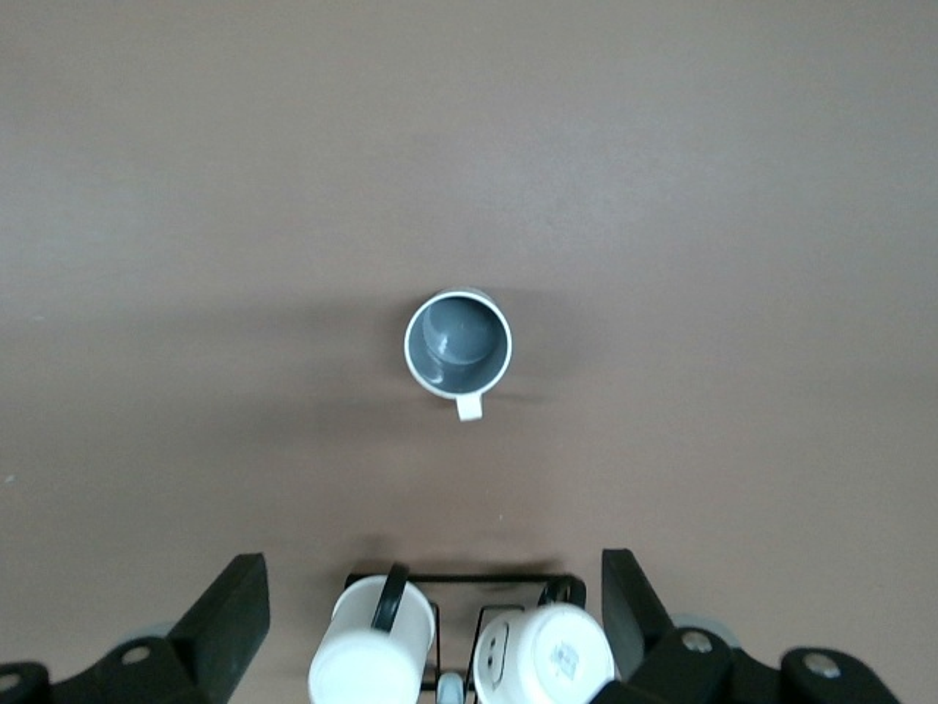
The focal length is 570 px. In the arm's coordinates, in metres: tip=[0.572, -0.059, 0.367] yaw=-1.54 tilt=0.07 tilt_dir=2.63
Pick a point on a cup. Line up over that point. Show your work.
Cup: at (458, 338)
Spot straight below the gripper: (472, 347)
Gap right in the image ≈ -0.013 m
Gap up in the image ≈ 0.008 m
Image right, in the arm's axes = (cos(yaw), sin(yaw)) = (cos(-1.54), sin(-1.54)) = (0.031, -1.000)
Image up, in the arm's axes = (-sin(yaw), cos(yaw)) = (1.000, 0.031)
Move = gap right * image right + gap up * image up = -0.013 * (0.031, -1.000) + 0.008 * (1.000, 0.031) = (0.008, 0.013) m
Target = tip + move = (0.572, -0.059) + (0.008, 0.013) = (0.580, -0.046) m
Distance to move = sqrt(0.008^2 + 0.013^2) = 0.015 m
Lined up before moving (within 0.02 m)? 0.015 < 0.02, so yes
